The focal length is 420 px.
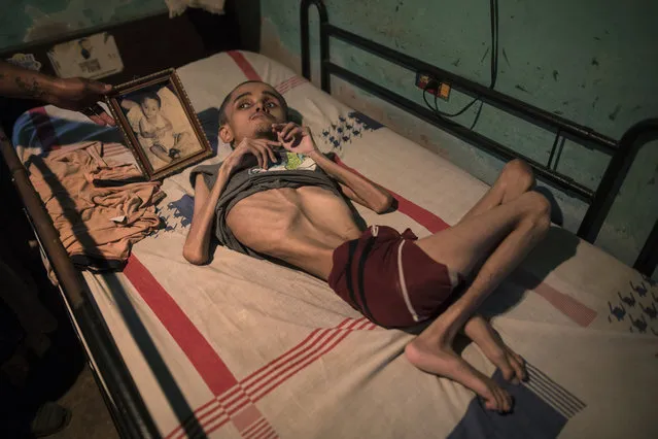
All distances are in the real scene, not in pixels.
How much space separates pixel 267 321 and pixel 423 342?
0.51 metres

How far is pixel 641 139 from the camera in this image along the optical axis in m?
1.43

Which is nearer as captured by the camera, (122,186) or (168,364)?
(168,364)

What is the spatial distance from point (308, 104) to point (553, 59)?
130 centimetres

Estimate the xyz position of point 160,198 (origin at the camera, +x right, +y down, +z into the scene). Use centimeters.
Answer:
(-79, -10, 196)

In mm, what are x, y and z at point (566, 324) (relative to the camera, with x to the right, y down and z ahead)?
(777, 341, 1372)

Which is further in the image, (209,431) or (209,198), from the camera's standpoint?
(209,198)

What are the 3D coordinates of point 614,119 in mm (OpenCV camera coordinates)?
(1005, -354, 1479)

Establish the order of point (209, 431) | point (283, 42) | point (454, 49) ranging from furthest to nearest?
point (283, 42), point (454, 49), point (209, 431)

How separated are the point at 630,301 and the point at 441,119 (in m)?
1.09

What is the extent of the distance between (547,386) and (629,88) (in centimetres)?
101

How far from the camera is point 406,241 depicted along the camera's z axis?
4.32 feet

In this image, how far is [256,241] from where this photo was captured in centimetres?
159

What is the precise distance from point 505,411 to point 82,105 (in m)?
2.00

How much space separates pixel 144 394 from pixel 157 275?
49 centimetres

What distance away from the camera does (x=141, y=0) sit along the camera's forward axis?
245 cm

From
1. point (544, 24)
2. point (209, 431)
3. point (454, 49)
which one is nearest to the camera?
point (209, 431)

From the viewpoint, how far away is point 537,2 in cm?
149

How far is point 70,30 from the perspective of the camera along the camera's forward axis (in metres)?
2.30

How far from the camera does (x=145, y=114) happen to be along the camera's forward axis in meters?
2.03

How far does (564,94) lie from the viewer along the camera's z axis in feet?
5.15

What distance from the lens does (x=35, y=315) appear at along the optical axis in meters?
1.60

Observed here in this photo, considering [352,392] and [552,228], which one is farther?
[552,228]
